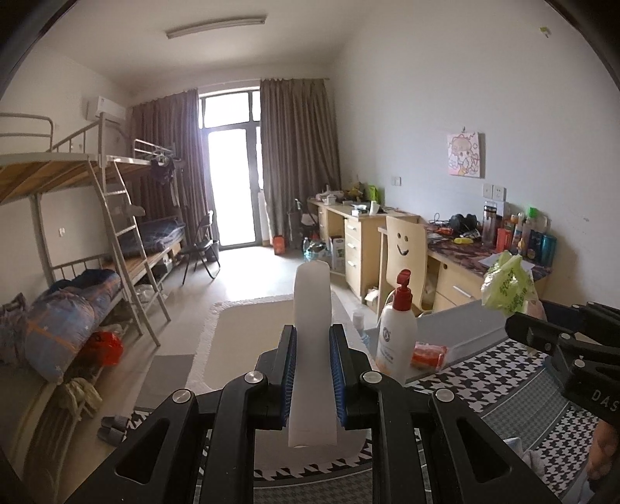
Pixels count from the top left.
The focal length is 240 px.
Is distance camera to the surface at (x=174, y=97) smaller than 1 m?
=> no
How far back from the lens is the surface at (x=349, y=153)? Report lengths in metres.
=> 3.150 m
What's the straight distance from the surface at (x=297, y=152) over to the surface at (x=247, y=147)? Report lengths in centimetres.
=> 82.2 cm
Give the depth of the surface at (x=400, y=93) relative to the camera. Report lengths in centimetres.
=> 167.7 cm
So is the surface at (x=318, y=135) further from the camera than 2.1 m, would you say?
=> yes
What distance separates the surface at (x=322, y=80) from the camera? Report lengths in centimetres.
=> 306.6 cm
